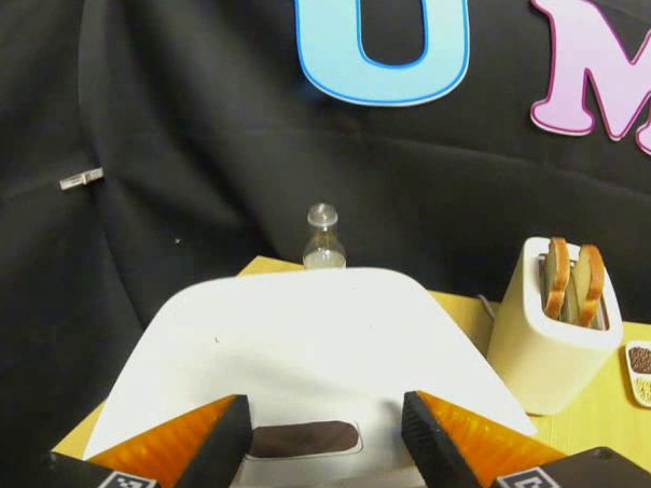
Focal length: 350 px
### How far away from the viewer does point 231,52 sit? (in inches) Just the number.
20.0

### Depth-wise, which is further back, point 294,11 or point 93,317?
point 93,317

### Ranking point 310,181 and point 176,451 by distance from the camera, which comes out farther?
point 310,181

